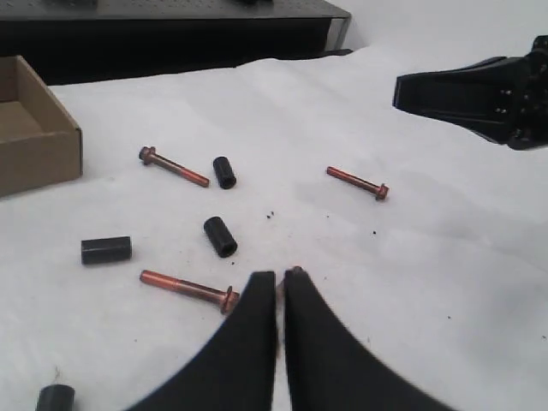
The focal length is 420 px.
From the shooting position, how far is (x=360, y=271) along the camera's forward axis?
14.60 inches

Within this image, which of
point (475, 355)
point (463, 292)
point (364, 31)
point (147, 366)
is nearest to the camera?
point (147, 366)

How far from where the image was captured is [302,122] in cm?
56.9

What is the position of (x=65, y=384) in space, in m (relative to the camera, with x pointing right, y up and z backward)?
(-0.118, -0.111, -0.241)

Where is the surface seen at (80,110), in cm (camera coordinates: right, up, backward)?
(-21.0, 8.3, -46.2)

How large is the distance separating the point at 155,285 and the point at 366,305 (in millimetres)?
166

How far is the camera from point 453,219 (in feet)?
1.544

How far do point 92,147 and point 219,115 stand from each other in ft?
0.544

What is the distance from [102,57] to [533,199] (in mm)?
596

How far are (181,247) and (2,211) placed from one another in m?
0.138

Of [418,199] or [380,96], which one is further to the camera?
[380,96]

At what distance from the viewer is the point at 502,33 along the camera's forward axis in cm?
71.5

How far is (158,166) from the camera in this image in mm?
418

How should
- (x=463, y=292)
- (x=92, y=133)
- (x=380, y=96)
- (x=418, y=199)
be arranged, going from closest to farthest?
(x=463, y=292)
(x=92, y=133)
(x=418, y=199)
(x=380, y=96)

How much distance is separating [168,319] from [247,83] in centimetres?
41.8

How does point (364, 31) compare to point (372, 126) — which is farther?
point (364, 31)

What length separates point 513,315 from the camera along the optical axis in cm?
37.5

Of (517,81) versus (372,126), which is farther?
(372,126)

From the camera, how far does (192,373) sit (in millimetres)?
70

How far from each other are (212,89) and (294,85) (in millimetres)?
144

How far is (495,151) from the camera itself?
25.51 inches

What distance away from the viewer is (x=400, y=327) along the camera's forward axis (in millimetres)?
334

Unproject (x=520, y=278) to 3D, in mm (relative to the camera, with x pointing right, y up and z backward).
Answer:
(240, -89, -417)
